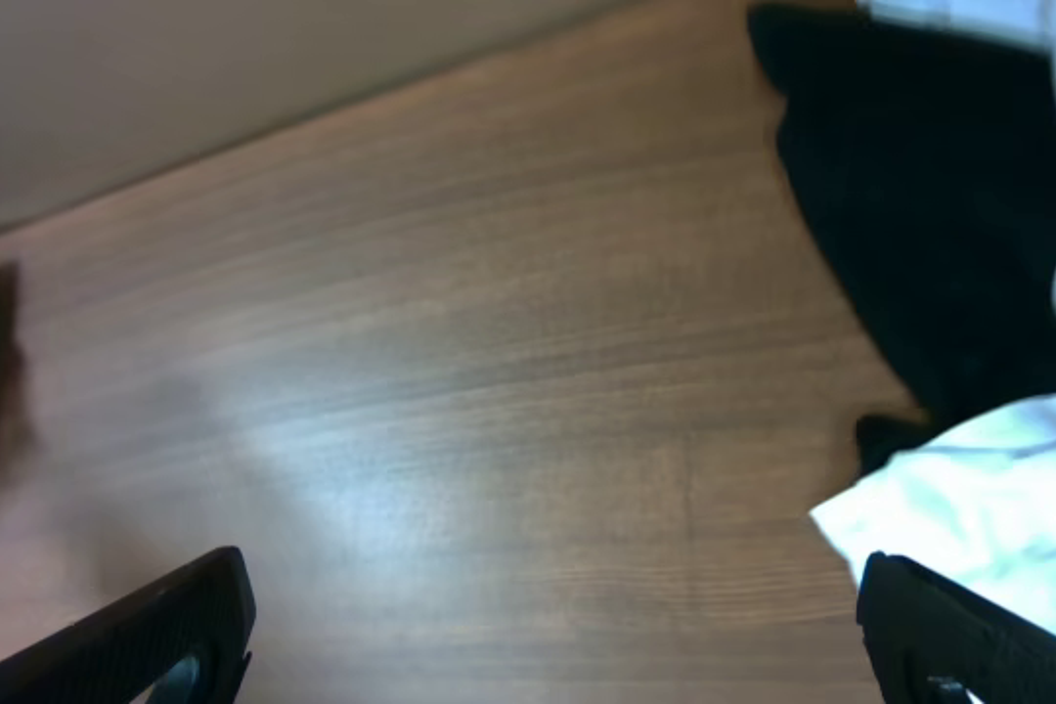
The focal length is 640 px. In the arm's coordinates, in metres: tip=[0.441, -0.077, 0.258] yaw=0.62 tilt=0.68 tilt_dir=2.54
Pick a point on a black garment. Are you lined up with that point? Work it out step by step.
Black garment: at (920, 130)
Spot straight below the gripper: (703, 511)
Error right in the picture ≈ 0.121 m
Error up in the picture ≈ 0.195 m
Picture right, in the arm's axes = (cos(yaw), sin(yaw)) = (cos(0.62), sin(0.62)) = (0.814, 0.581)
Picture up, in the arm's axes = (-sin(yaw), cos(yaw)) = (-0.581, 0.814)
Move = error right × picture right + error up × picture up = 0.121 × (0.814, 0.581) + 0.195 × (-0.581, 0.814) = (-0.015, 0.229) m
New position = tip + move = (0.441, -0.077) + (-0.015, 0.229) = (0.426, 0.152) m
Distance to move = √((-0.015)² + 0.229²) = 0.229 m
Lined up (within 0.02 m)? 0.229 ≥ 0.02, so no
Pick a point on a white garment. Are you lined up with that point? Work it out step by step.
White garment: at (1041, 505)
Spot straight below the gripper: (703, 511)
Error right in the picture ≈ 0.149 m
Error up in the picture ≈ 0.006 m
Picture right, in the arm's axes = (cos(yaw), sin(yaw)) = (cos(0.62), sin(0.62)) = (0.814, 0.581)
Picture up, in the arm's axes = (-sin(yaw), cos(yaw)) = (-0.581, 0.814)
Move = error right × picture right + error up × picture up = 0.149 × (0.814, 0.581) + 0.006 × (-0.581, 0.814) = (0.118, 0.091) m
New position = tip + move = (0.441, -0.077) + (0.118, 0.091) = (0.559, 0.014) m
Distance to move = √(0.118² + 0.091²) = 0.149 m
Lined up (within 0.02 m)? 0.149 ≥ 0.02, so no
